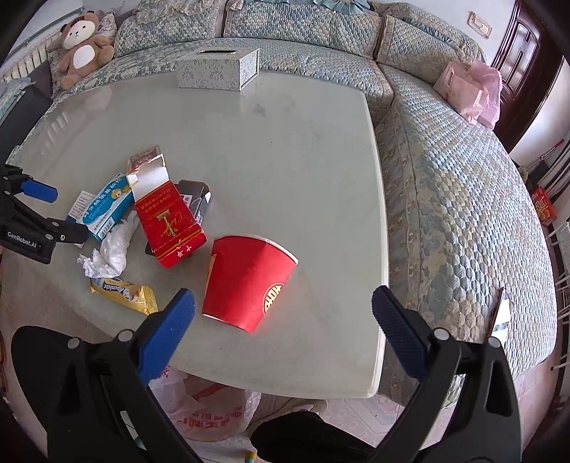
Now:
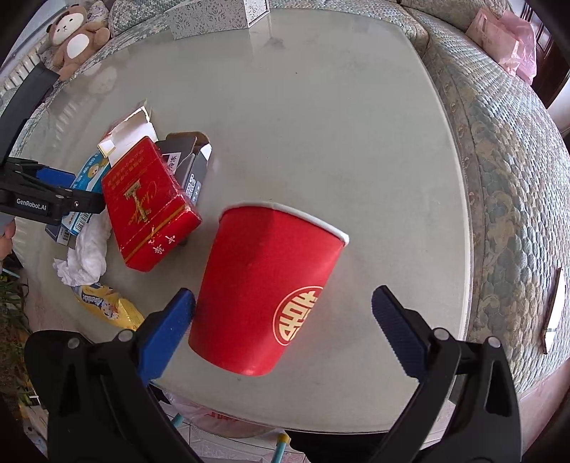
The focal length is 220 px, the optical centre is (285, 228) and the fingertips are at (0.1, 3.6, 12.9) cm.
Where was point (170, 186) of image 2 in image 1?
[191, 217]
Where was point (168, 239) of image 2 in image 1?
[187, 248]
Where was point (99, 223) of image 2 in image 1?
[123, 234]
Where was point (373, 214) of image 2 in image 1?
[315, 249]
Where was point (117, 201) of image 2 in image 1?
[151, 220]
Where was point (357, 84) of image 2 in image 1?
[316, 153]
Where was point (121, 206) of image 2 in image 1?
[154, 224]
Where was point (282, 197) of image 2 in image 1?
[259, 232]
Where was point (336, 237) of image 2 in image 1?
[289, 257]
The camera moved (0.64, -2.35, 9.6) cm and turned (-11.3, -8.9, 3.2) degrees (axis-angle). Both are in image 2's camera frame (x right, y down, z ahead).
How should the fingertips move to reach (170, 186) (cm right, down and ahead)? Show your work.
Same point in image 1: (191, 217)
Lens distortion: large, but it mostly cancels out here
Corrected for the turn = (191, 217) rotated by (11.3, 8.9, -3.2) degrees = (226, 178)
Disparity in x = 226 - 170 = 56 px
Pixels from centre = 226 - 285 = -59 px
Depth = (focal length × move right - pixels from centre × move ahead) / disparity = (220 × 0.64 - (-59) × 9.6) / 56 = (140.8 - (-566.4)) / 56 = 707.2 / 56 = 12.6 cm
Right of the camera ≈ -7.4 cm
Down from the camera ≈ -2.7 cm
Offset = (right, down, depth) - fingertips = (-7.4, -2.7, 12.6) - (0.1, 3.6, 12.9) = (-7.5, -6.3, -0.3) cm
Would closing now pinch that exact spot? no
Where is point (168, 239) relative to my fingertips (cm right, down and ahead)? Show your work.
Same point in image 1: (187, 248)
Lens distortion: large, but it mostly cancels out here
Corrected for the turn = (187, 248) rotated by (11.3, 8.9, -3.2) degrees = (226, 209)
Disparity in x = 226 - 168 = 58 px
Pixels from centre = 226 - 285 = -59 px
Depth = (focal length × move right - pixels from centre × move ahead) / disparity = (220 × 0.64 - (-59) × 9.6) / 58 = (140.8 - (-566.4)) / 58 = 707.2 / 58 = 12.2 cm
Right of the camera ≈ -7.2 cm
Down from the camera ≈ 0.7 cm
Offset = (right, down, depth) - fingertips = (-7.2, 0.7, 12.2) - (0.1, 3.6, 12.9) = (-7.3, -2.9, -0.7) cm
Would closing now pinch that exact spot? no
